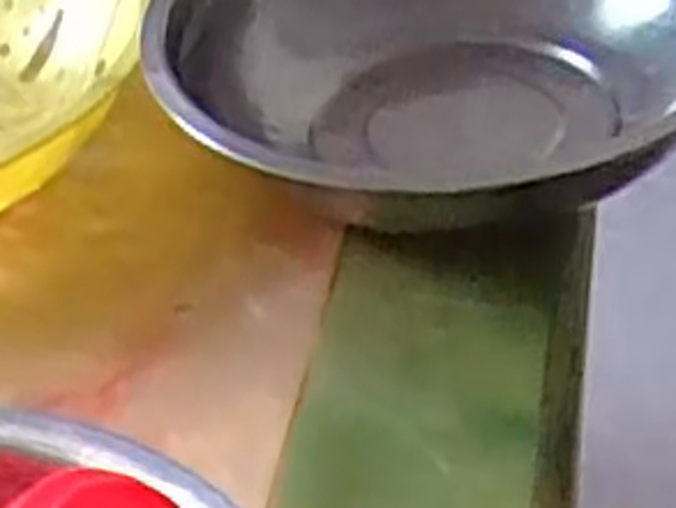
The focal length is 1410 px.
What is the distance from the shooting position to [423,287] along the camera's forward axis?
0.56 metres

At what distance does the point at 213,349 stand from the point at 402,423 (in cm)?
8.7

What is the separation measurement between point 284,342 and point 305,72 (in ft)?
0.45

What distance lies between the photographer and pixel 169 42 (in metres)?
0.57

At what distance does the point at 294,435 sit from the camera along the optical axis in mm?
491

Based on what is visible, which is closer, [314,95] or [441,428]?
[441,428]

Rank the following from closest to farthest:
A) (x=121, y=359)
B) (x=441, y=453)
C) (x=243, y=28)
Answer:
(x=441, y=453) < (x=121, y=359) < (x=243, y=28)

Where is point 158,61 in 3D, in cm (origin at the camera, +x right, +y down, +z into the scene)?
(-7.1, -7.7, 56.5)

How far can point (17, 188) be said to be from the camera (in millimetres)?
581

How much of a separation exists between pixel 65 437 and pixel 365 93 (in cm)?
29.8

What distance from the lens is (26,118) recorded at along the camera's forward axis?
67.5 centimetres

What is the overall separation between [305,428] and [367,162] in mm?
170

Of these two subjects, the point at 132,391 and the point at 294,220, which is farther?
the point at 294,220

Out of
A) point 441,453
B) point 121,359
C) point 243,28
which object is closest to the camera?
point 441,453

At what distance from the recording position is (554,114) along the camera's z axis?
2.113 ft

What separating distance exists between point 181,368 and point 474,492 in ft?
0.41

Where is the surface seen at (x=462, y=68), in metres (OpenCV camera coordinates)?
(0.060, -0.090, 0.678)

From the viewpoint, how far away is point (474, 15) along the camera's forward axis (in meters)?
0.67

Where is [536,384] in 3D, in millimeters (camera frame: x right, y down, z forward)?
(75, 49, 525)

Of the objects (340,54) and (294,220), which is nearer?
(294,220)

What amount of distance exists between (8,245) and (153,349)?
10.1 cm

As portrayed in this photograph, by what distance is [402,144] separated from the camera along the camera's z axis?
63.3cm

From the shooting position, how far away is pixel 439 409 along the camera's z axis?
1.660ft
